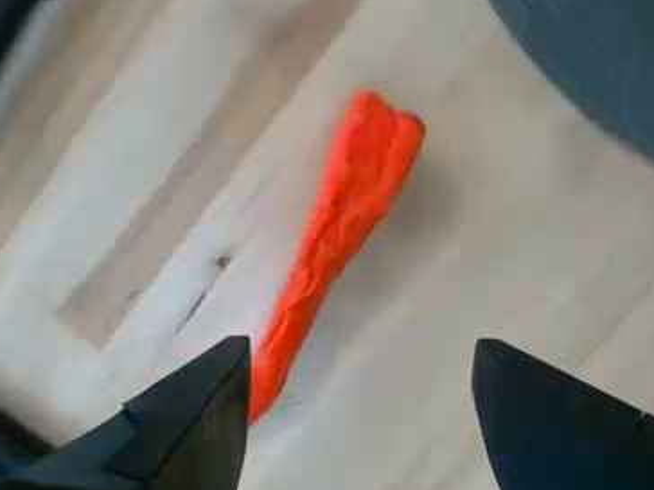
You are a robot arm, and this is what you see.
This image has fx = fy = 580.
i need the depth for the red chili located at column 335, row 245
20.8 cm.
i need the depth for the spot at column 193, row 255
23.3 cm.
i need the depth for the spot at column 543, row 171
22.2 cm.
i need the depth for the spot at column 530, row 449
8.4 cm.
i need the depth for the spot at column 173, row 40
21.9 cm.
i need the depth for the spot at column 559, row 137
22.0 cm.
